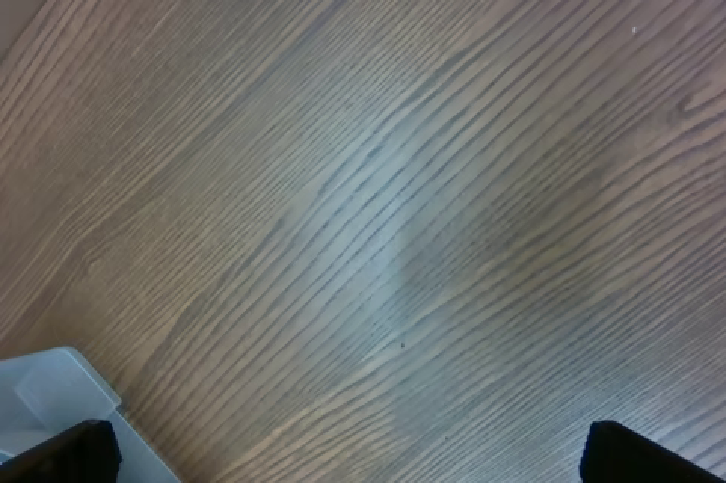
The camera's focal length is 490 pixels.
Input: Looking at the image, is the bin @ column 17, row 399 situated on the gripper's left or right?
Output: Left, as far as I can tell.
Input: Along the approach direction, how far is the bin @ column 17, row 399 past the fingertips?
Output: Around 19.9 cm to go.
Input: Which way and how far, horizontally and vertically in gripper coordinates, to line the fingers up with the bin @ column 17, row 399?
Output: Go 23.0 cm left and 15.3 cm down.
